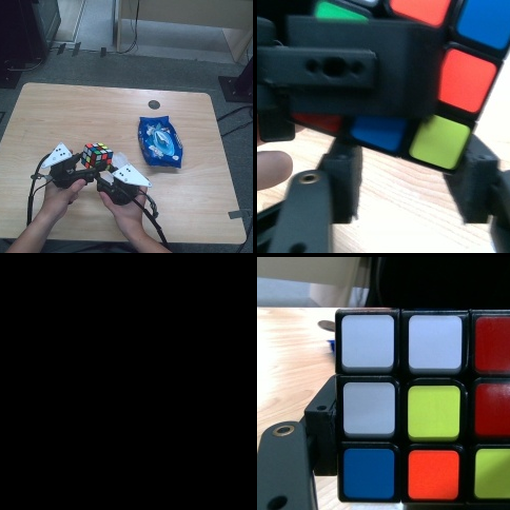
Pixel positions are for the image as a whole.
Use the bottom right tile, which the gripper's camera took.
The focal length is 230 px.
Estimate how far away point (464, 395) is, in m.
0.071
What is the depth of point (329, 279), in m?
1.687
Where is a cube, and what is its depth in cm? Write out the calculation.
Position in the image: (434, 410)
Edges: (434, 386), (434, 440)
Span in pixels = 440 - 386 = 54 px
Actual span ≈ 1.8 cm
Distance from the camera = focal length × actual span / span in pixels = 230 × 1.8 / 54 = 7.7 cm
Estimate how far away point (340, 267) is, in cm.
169.5
